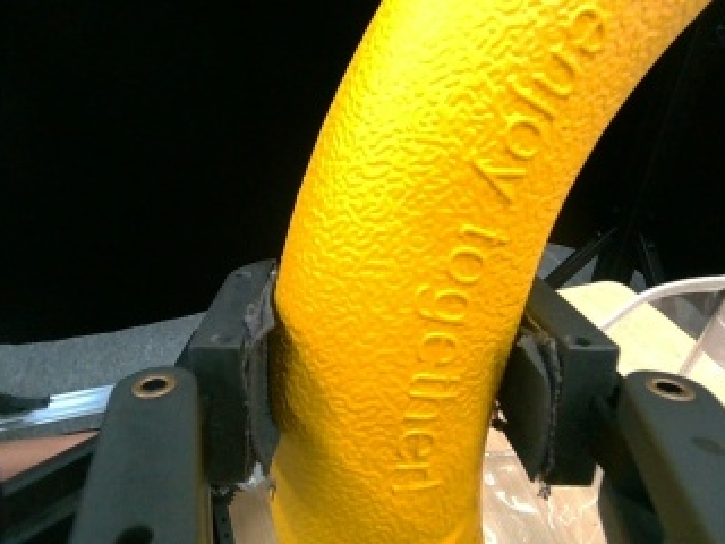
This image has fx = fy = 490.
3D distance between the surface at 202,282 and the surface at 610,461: 136 centimetres
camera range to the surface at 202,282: 134 centimetres
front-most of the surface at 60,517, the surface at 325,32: The surface at 60,517
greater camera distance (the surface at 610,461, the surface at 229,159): The surface at 229,159
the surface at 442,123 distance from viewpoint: 7 centimetres
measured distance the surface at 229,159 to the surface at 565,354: 115 centimetres
